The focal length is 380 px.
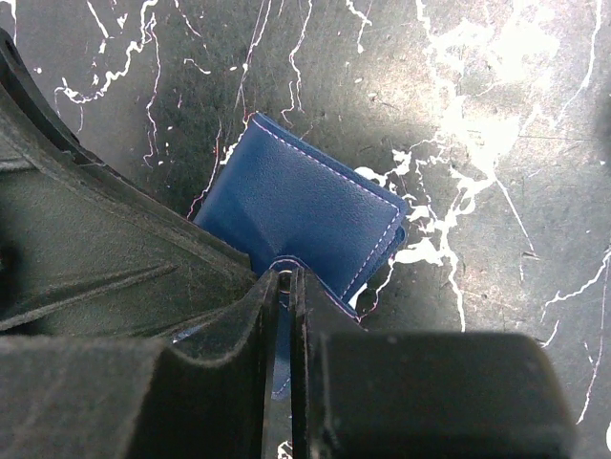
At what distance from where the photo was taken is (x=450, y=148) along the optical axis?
0.475 ft

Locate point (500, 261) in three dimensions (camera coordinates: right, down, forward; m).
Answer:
(0.078, 0.011, 0.150)

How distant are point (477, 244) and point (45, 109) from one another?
0.17 metres

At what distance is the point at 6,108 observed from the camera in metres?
0.09

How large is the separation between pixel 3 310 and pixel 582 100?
7.59 inches

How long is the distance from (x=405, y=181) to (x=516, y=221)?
4.6 centimetres

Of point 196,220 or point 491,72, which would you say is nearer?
point 491,72

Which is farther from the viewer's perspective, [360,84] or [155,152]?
[155,152]

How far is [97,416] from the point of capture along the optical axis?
0.03 m

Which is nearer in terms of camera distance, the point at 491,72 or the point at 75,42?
the point at 491,72

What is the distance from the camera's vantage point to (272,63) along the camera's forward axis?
0.15 m

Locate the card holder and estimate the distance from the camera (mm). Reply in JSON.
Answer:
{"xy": [305, 205], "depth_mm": 146}

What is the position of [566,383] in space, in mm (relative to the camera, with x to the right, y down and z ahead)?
(109, 63, 155)

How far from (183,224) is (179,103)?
2.61 inches

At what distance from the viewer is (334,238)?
0.15m

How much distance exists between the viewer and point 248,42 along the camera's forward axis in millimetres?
153

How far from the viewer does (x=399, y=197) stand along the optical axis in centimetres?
14.0

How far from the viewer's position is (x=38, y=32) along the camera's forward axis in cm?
17.4
